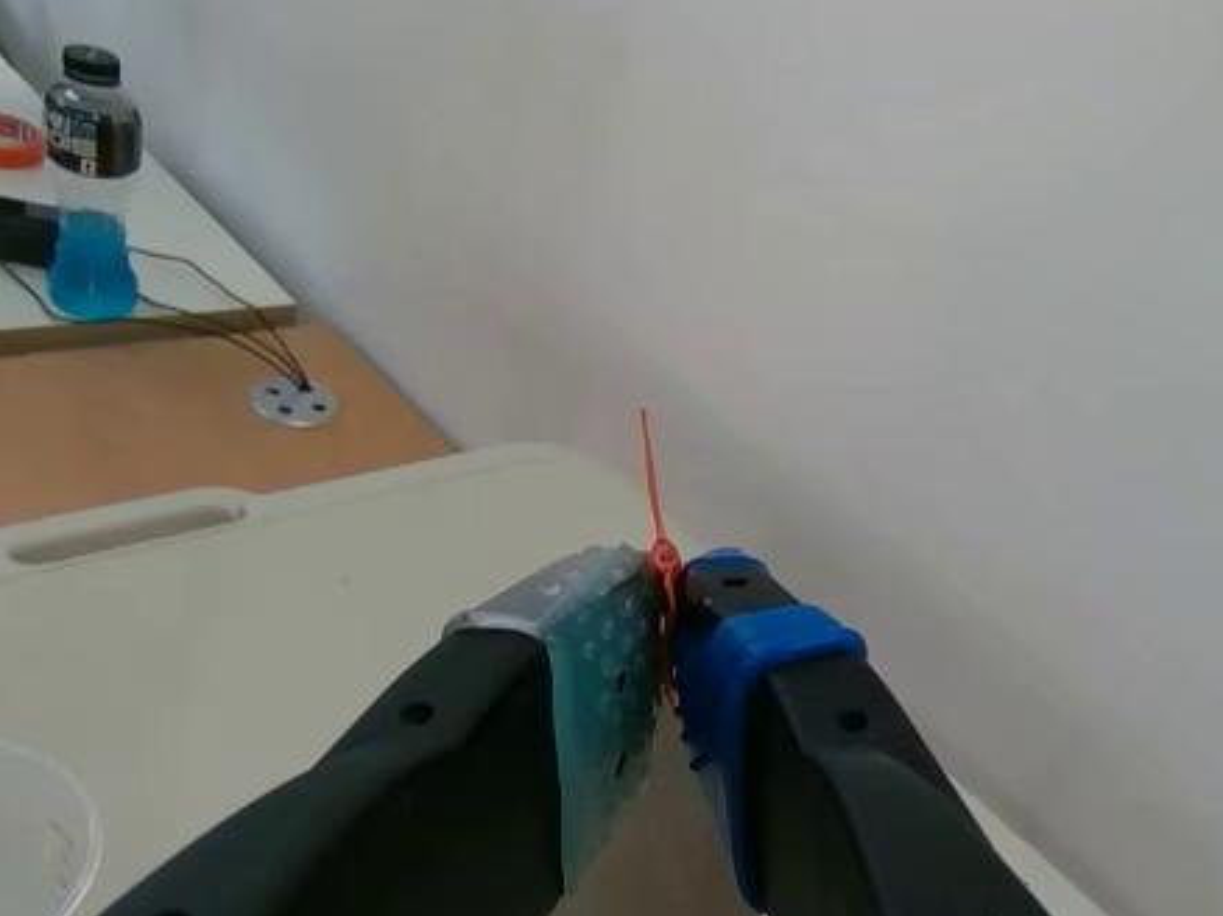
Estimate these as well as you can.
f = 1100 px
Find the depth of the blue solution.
approximately 940 mm
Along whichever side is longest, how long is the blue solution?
approximately 93 mm
